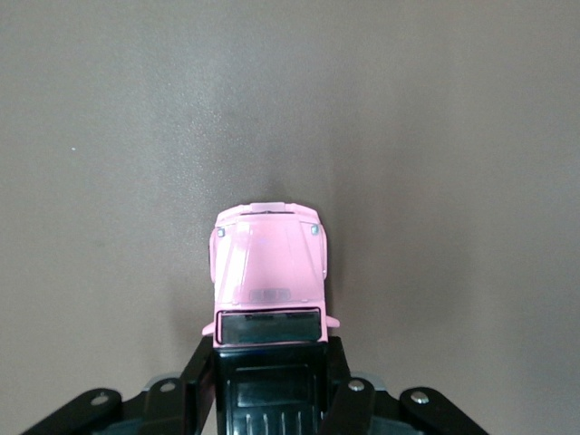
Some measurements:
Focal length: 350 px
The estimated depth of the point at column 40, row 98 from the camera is 158 mm.
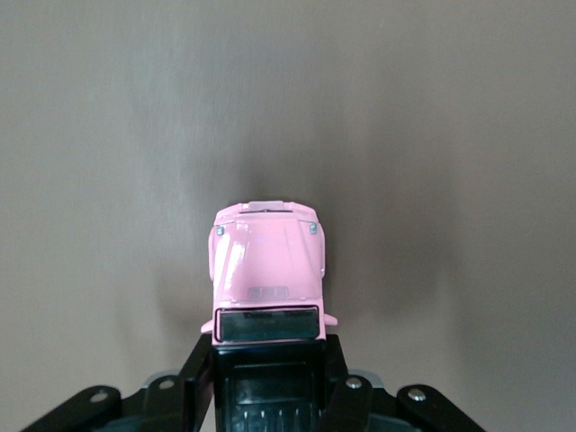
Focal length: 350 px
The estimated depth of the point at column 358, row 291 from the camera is 178 mm.
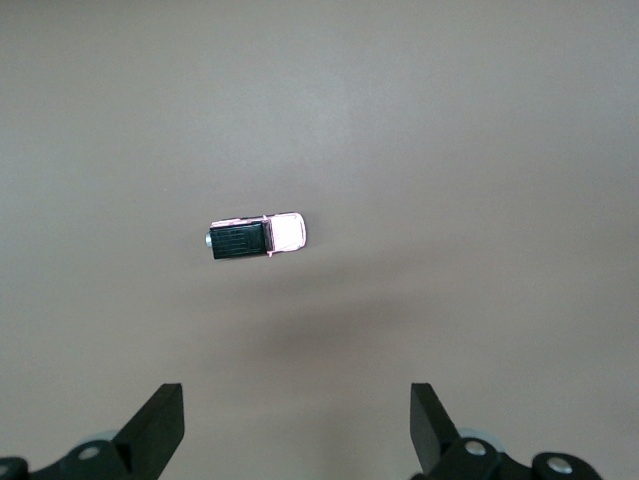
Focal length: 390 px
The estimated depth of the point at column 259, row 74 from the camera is 509 mm.
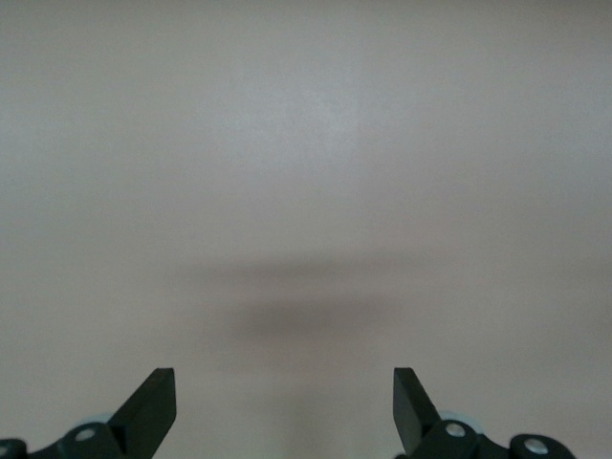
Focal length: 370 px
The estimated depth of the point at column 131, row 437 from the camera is 116 mm.
